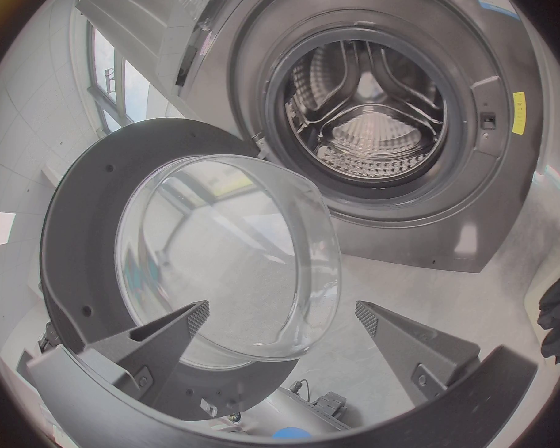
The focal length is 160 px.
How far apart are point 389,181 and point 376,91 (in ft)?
0.89

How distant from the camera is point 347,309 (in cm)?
48.4

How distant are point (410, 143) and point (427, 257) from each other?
342mm

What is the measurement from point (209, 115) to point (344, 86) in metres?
0.38

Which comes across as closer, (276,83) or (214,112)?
(276,83)

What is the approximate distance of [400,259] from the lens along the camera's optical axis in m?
0.42

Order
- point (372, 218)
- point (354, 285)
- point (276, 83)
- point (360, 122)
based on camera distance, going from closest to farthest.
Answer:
point (276, 83)
point (372, 218)
point (360, 122)
point (354, 285)

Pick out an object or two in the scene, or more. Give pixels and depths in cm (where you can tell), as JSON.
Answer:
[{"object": "drum", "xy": [368, 110], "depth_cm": 37.2}, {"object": "clothes", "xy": [558, 318]}, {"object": "door glass", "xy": [233, 257]}]

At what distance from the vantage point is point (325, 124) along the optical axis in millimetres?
496

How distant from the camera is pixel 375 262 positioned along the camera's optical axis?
0.52 meters

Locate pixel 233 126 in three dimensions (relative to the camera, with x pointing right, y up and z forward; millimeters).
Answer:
(-100, 209, 300)

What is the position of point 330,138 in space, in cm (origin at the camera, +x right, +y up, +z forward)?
(18.3, 31.3, 52.3)

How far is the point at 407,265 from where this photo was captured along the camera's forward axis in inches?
16.74

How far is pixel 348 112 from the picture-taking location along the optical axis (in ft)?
1.36

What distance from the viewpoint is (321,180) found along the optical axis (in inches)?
14.01

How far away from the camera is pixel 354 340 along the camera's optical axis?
408 mm

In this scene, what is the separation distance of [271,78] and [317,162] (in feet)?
0.73

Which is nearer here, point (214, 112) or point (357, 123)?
point (214, 112)
